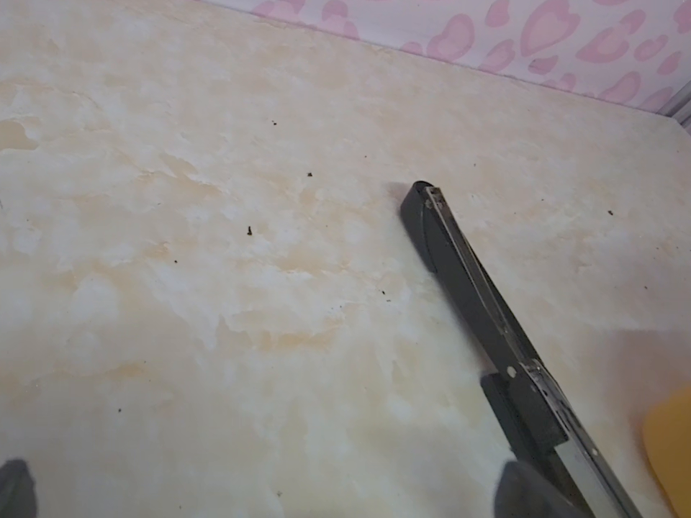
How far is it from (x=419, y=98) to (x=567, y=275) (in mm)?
214

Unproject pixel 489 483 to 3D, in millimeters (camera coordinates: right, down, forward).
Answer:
(76, 115, 300)

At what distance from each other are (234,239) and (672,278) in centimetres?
42.5

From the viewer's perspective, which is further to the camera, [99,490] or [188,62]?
[188,62]

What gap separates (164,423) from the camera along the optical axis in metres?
0.233

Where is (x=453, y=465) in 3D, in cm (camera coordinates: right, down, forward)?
(5.6, 10.6, 29.7)

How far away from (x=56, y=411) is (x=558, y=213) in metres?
0.454

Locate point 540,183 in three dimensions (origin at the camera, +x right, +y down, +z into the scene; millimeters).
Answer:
(187, -74, 519)

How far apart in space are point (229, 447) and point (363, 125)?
0.985 ft

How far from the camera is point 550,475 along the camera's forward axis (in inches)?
12.15

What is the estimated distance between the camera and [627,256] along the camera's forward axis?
1.662 feet

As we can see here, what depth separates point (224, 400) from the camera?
25.3cm

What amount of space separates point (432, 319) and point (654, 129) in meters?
0.559

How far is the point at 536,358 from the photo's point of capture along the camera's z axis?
33.2 centimetres

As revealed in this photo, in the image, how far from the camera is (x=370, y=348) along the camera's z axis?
0.314m

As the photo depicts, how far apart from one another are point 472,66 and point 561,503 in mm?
653

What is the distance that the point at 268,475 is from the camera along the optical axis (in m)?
0.244

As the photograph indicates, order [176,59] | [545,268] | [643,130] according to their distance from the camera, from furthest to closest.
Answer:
[643,130]
[545,268]
[176,59]

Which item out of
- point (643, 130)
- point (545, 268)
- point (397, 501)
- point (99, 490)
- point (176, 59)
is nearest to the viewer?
point (99, 490)

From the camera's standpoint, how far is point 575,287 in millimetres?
443

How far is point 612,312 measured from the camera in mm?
443

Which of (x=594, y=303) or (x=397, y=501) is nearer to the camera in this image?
(x=397, y=501)

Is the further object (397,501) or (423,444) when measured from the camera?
(423,444)
